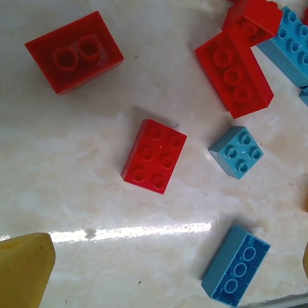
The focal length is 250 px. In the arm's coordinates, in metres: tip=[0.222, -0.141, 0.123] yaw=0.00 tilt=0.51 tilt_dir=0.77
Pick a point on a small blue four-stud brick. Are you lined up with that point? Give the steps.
Small blue four-stud brick: pixel (236, 151)
Where the gripper would land: (125, 184)
Offset right in the picture: about 0.083 m
Offset up in the picture: about 0.026 m
Picture right, in the arm's axes = (cos(yaw), sin(yaw)) = (cos(0.00), sin(0.00)) = (1.000, 0.000)
Picture up, in the arm's axes = (-sin(yaw), cos(yaw)) = (0.000, 1.000)
Move = offset right * picture right + offset up * picture up = 0.083 * (1.000, 0.000) + 0.026 * (0.000, 1.000) = (0.083, 0.026) m
Target = tip + move = (0.222, -0.141) + (0.083, 0.026) = (0.305, -0.115) m
Length of the move = sqrt(0.083^2 + 0.026^2) = 0.087 m
Lined up (within 0.02 m)? 0.087 >= 0.02, so no
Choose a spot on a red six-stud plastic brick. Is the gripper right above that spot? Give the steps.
Red six-stud plastic brick: pixel (154, 156)
Where the gripper would land: (125, 184)
Offset right in the picture: about 0.017 m
Offset up in the picture: about 0.024 m
Picture right, in the arm's axes = (cos(yaw), sin(yaw)) = (cos(0.00), sin(0.00)) = (1.000, 0.000)
Picture up, in the arm's axes = (-sin(yaw), cos(yaw)) = (0.000, 1.000)
Move = offset right * picture right + offset up * picture up = 0.017 * (1.000, 0.000) + 0.024 * (0.000, 1.000) = (0.017, 0.024) m
Target = tip + move = (0.222, -0.141) + (0.017, 0.024) = (0.239, -0.117) m
Length of the move = sqrt(0.017^2 + 0.024^2) = 0.029 m
Lined up (within 0.02 m)? 0.029 >= 0.02, so no
